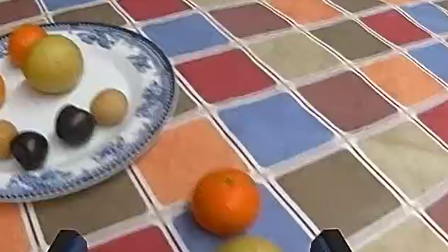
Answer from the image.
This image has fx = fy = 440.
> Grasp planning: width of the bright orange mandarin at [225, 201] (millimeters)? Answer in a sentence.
Edge to edge, the bright orange mandarin at [225, 201] spans 41 millimeters.
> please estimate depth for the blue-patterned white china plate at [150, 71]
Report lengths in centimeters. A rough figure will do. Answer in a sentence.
The blue-patterned white china plate at [150, 71] sits 36 centimeters from the camera.
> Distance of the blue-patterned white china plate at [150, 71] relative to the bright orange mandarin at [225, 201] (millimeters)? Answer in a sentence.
The blue-patterned white china plate at [150, 71] lies at a distance from the bright orange mandarin at [225, 201] of about 158 millimeters.
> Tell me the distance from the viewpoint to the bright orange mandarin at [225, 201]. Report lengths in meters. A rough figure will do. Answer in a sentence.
The camera sees the bright orange mandarin at [225, 201] at a depth of 0.24 meters.
